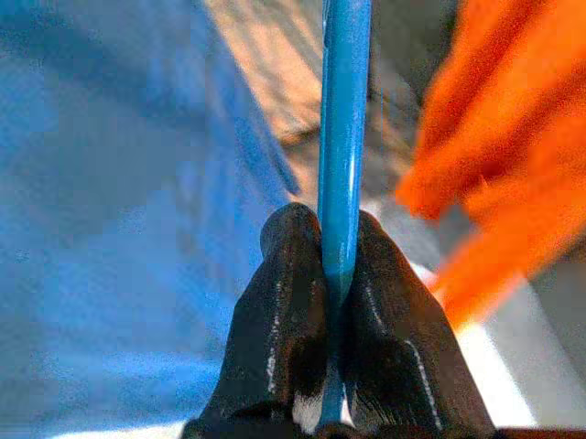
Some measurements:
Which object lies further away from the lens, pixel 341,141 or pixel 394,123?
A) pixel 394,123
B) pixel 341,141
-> A
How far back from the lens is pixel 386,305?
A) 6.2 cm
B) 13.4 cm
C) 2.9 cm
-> A
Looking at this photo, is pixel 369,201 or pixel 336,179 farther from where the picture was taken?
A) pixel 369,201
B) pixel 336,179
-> A
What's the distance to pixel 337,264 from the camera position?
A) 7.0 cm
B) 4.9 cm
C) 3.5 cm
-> A
